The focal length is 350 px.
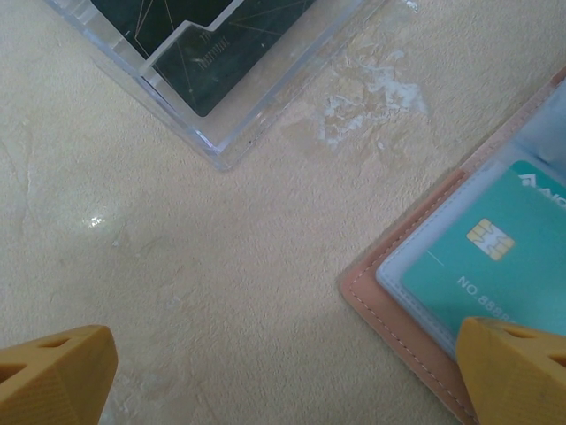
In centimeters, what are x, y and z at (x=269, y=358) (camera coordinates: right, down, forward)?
(-0.3, 5.0, 11.5)

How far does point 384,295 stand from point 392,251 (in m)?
0.015

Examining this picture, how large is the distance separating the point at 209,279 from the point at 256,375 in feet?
0.122

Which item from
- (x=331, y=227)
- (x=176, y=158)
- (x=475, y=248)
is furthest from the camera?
(x=176, y=158)

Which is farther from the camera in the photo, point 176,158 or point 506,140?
point 176,158

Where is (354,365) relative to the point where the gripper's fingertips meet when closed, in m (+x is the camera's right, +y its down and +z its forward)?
(0.023, 0.015, 0.016)

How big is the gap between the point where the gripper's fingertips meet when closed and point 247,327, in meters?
0.029

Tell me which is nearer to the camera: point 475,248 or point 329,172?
point 475,248

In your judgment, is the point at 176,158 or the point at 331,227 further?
the point at 176,158

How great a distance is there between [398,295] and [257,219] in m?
0.056

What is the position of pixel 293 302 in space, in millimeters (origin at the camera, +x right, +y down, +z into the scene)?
(5, 32, 119)

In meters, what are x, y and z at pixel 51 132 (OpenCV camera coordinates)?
(-0.110, -0.038, 0.164)

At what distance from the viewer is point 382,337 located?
0.354 feet

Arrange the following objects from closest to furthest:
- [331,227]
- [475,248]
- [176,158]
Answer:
[475,248] → [331,227] → [176,158]

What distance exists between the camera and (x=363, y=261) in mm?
117

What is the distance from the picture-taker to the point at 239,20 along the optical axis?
0.126 meters

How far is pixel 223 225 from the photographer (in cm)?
13.2

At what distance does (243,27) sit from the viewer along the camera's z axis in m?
0.129

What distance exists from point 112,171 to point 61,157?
0.100ft

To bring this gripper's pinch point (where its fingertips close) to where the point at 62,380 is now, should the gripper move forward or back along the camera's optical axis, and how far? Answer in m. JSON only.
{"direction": "back", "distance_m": 0.020}

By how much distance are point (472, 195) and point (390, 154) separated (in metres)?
0.031

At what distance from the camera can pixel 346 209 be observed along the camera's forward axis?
124 millimetres

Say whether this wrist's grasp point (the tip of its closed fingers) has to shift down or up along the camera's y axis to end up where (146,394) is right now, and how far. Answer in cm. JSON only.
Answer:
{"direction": "down", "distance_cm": 3.1}

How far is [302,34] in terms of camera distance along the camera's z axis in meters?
0.149

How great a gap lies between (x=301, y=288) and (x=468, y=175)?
6.9 cm

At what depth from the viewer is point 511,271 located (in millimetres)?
98

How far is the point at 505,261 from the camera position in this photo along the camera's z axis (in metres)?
0.099
